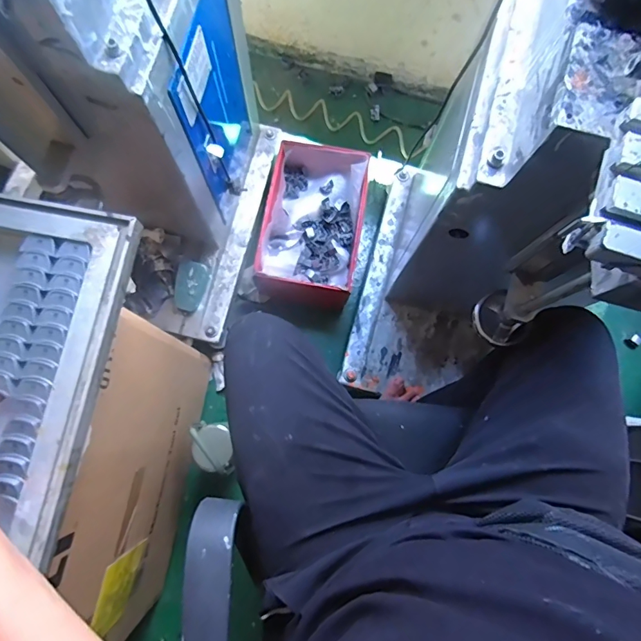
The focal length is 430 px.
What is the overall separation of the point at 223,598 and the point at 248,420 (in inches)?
7.99

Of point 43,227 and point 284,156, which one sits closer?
point 43,227

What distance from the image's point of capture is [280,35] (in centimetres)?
123.2

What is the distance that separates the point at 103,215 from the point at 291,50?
1049mm

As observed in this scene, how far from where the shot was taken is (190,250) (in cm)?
104.8

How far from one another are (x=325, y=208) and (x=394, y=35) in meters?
0.488

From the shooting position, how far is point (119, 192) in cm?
92.9

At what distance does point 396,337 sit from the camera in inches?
40.85

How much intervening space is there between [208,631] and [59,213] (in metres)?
0.462

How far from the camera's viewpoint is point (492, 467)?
20.65 inches

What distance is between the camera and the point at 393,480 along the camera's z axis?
531mm

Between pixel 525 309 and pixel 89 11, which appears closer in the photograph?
pixel 89 11

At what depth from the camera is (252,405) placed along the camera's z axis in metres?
0.561

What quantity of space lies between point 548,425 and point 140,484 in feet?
2.040

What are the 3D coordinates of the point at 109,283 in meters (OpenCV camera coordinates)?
(-0.228, -0.039, 0.459)

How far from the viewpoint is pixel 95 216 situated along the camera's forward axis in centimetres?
47.1

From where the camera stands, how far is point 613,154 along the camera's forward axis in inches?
12.32

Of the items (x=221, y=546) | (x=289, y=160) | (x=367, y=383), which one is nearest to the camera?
(x=221, y=546)

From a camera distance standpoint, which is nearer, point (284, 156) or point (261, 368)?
point (261, 368)

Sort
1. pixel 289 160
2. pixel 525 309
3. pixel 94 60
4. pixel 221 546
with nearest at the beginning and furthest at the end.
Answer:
pixel 221 546 < pixel 94 60 < pixel 525 309 < pixel 289 160

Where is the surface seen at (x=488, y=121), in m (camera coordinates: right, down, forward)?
(0.207, -0.244, 0.541)

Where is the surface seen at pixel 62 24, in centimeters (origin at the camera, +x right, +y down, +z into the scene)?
(-26.7, -30.5, 44.8)

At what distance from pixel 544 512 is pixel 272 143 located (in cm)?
104.6
